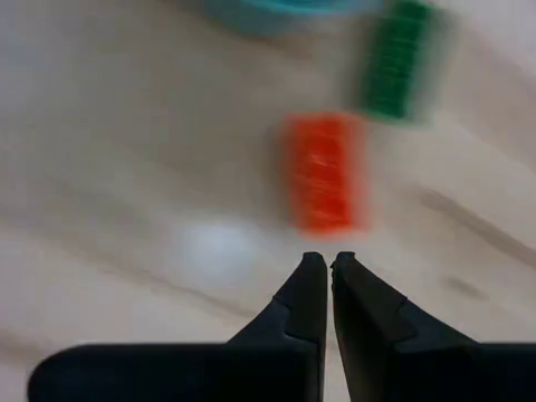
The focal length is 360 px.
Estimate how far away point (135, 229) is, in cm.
19.5
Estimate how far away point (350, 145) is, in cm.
19.5
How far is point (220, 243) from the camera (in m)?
0.207
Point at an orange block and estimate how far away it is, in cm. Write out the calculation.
Position in the image: (322, 134)
Edges: (322, 114), (325, 232)
Apparent span = sqrt((325 - 322)^2 + (232 - 114)^2) = 118 px
Physical span ≈ 6.3 cm
Distance from the camera = focal length * physical span / apparent span = 360 * 6.3 / 118 = 19.2 cm
